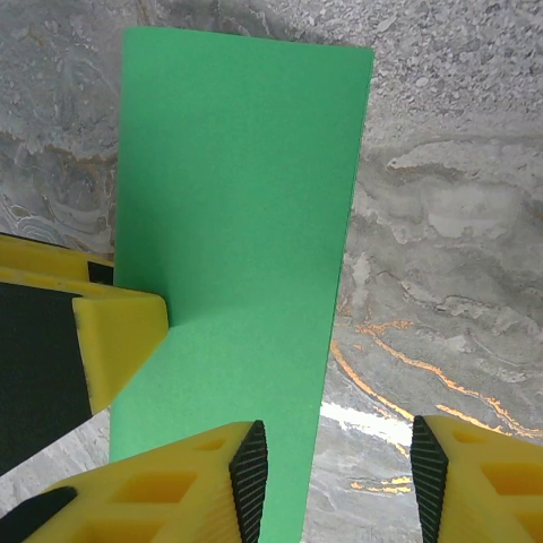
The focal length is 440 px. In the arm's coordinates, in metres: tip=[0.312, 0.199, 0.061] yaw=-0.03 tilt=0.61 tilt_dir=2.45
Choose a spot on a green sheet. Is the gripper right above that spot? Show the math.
Green sheet: pixel (243, 127)
Going straight down, the gripper lands at: (413, 374)
Gap right in the picture ≈ -0.050 m
Gap up in the picture ≈ 0.079 m
Picture right, in the arm's axes = (cos(yaw), sin(yaw)) = (cos(-0.03), sin(-0.03)) = (1.000, -0.030)
Picture up, in the arm's axes = (-sin(yaw), cos(yaw)) = (0.030, 1.000)
Move = gap right × picture right + gap up × picture up = -0.050 × (1.000, -0.030) + 0.079 × (0.030, 1.000) = (-0.048, 0.081) m
Target = tip + move = (0.312, 0.199) + (-0.048, 0.081) = (0.264, 0.280) m
Distance to move = √((-0.048)² + 0.081²) = 0.094 m
Lined up (within 0.02 m)? 0.094 ≥ 0.02, so no
